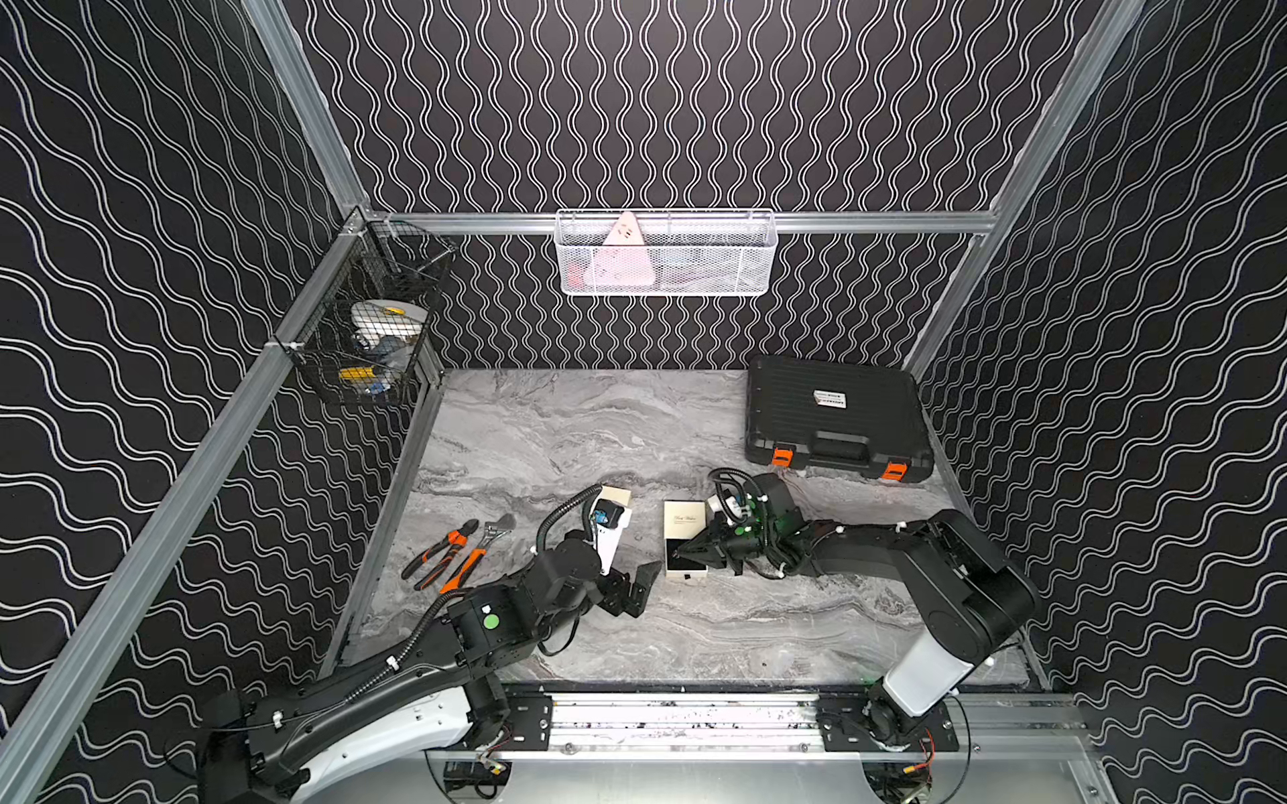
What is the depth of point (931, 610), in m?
0.50
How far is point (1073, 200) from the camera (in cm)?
79.0
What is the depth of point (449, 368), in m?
1.26
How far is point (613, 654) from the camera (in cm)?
82.6
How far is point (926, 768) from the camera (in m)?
0.72
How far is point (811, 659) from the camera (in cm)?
82.5
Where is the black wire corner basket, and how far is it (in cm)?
(360, 335), 84.6 cm
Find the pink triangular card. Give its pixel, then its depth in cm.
(625, 260), 87.8 cm
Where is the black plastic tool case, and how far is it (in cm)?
(800, 414), 106.5 cm
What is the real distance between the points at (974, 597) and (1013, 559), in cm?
57.6
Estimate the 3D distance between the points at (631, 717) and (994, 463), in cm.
82.1
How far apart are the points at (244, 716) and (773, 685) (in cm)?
69.1
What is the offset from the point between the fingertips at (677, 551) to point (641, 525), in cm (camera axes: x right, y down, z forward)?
-6.5, -2.7, 9.4
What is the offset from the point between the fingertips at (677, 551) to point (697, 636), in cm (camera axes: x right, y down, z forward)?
3.2, 13.5, -3.3
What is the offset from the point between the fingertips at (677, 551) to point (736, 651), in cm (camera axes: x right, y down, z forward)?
9.5, 15.3, -5.0
